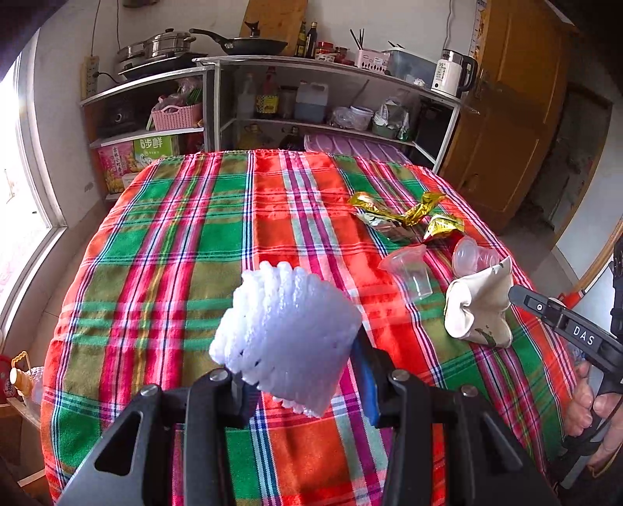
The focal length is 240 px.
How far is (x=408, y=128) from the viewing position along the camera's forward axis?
3.432ft

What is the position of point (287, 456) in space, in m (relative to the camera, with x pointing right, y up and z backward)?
(-0.012, -0.107, -0.105)

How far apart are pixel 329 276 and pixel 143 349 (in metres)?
0.159

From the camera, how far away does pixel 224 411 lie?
0.209 feet

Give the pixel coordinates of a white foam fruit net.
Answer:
[284,335]

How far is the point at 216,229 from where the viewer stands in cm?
22.7

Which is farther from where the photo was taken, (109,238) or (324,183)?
(324,183)

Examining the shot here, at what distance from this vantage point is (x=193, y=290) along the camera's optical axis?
0.563 feet

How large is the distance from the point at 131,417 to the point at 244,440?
0.082m

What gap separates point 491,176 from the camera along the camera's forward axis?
1.031m

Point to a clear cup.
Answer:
(411, 269)

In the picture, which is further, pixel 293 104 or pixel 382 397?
pixel 293 104

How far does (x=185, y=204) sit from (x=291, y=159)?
184mm

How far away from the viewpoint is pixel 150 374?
0.399 feet

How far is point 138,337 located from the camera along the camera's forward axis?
5.41 inches

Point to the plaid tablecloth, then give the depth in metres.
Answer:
(187, 249), 0.203 metres

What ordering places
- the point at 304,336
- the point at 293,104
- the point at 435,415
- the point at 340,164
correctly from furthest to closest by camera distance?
1. the point at 293,104
2. the point at 340,164
3. the point at 304,336
4. the point at 435,415

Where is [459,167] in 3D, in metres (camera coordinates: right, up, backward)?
(0.817, 0.538, -1.024)

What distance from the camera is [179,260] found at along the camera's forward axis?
192 millimetres

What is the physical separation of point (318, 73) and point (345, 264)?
4.058 ft
